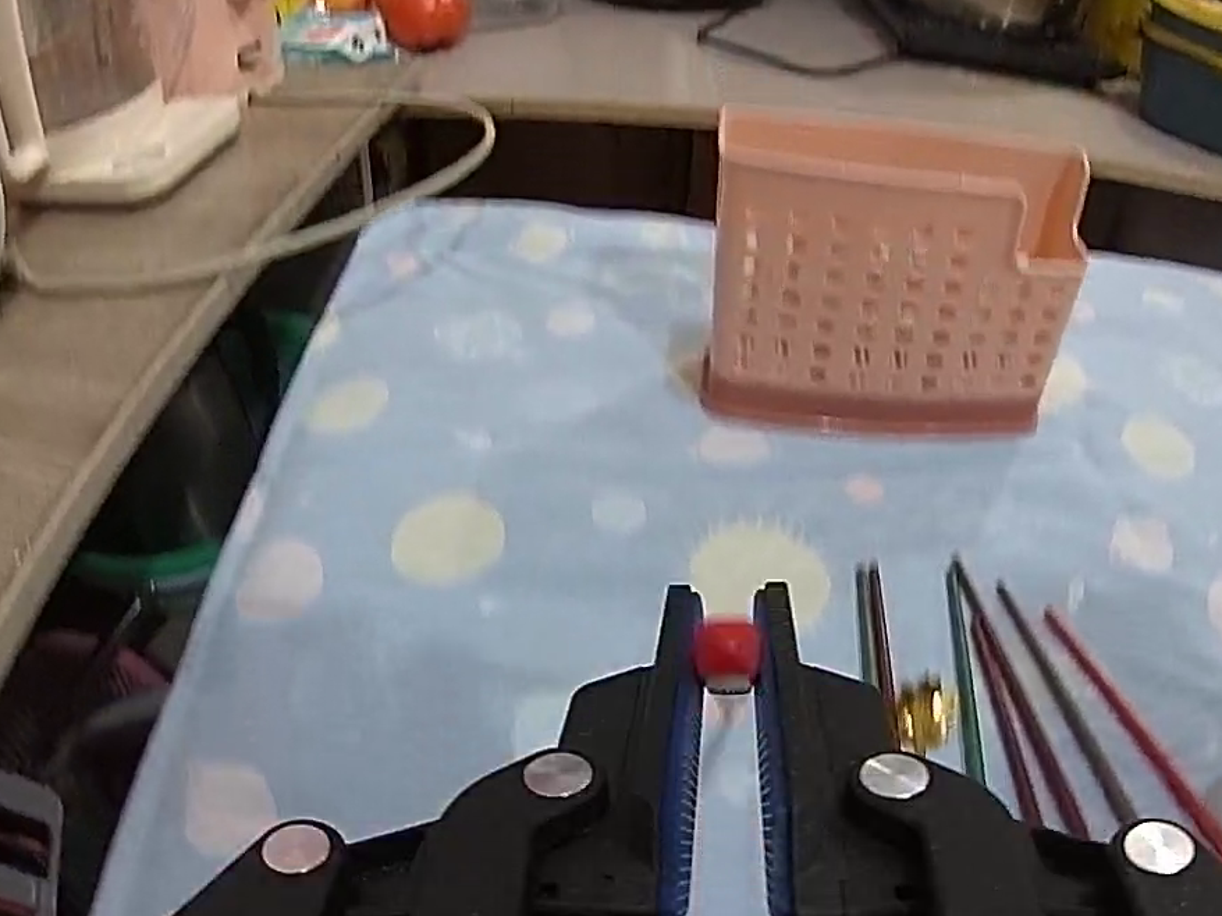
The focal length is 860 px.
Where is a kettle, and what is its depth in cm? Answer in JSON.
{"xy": [99, 38], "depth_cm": 41.9}
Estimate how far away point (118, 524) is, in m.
0.53
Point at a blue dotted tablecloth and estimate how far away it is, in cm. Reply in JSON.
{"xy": [476, 457], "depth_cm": 40.5}
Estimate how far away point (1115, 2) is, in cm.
96.3
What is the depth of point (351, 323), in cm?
48.1
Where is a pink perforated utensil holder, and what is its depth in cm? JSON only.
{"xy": [894, 283], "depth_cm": 39.1}
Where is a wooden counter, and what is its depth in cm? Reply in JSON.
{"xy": [28, 373], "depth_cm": 32.6}
